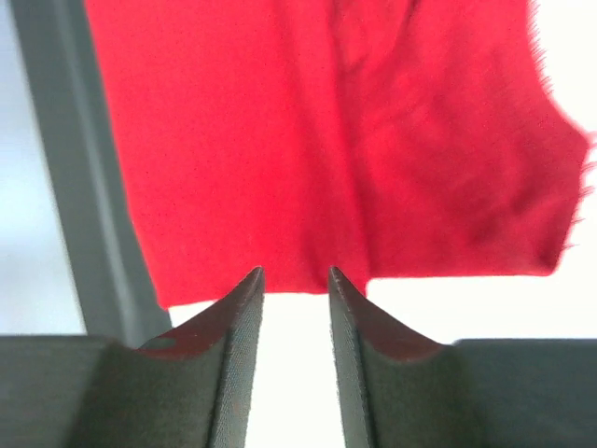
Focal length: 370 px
**Question:** What's the 3D distance the point at <446, 219> to the spot near <326, 140>? Use centimetres. Roughly is fine. Just the number.
**Answer:** 8

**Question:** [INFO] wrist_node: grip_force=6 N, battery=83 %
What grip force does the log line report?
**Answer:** 6 N

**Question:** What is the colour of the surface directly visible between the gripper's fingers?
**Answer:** The surface between the fingers is white.

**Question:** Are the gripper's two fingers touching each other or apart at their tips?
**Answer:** Apart at their tips

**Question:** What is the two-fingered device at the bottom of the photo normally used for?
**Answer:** It is normally used for grasping and holding objects.

